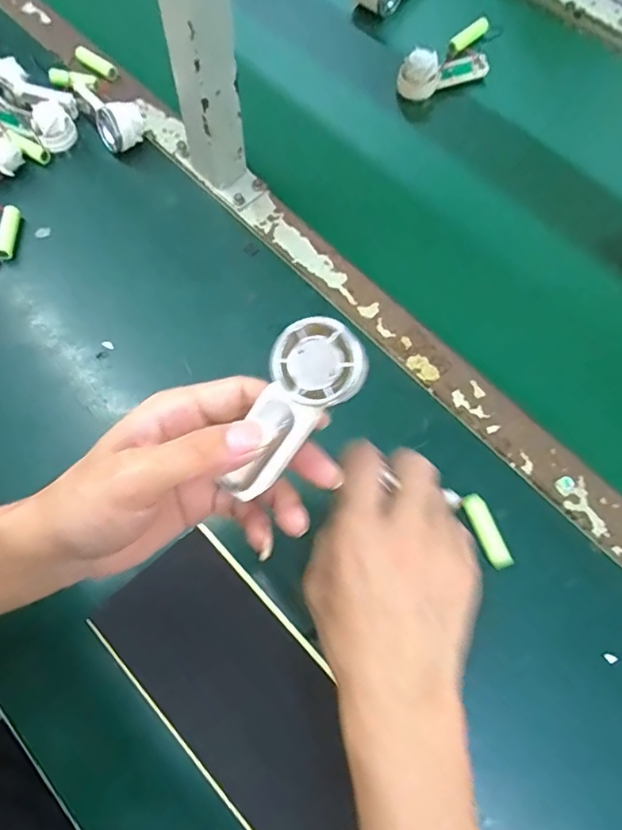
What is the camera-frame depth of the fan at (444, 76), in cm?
56.2
